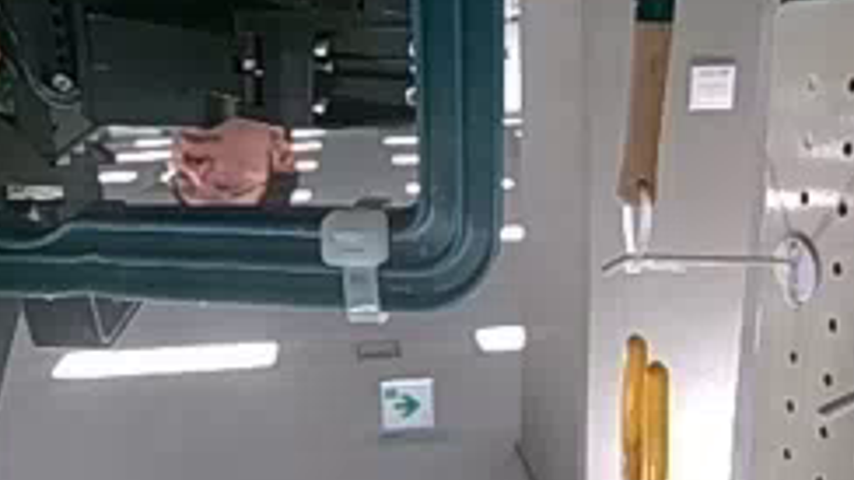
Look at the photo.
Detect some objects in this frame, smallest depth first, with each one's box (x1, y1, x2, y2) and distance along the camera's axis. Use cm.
- ceiling light: [472, 326, 525, 354], 364.4 cm
- ceiling light: [52, 340, 280, 378], 373.6 cm

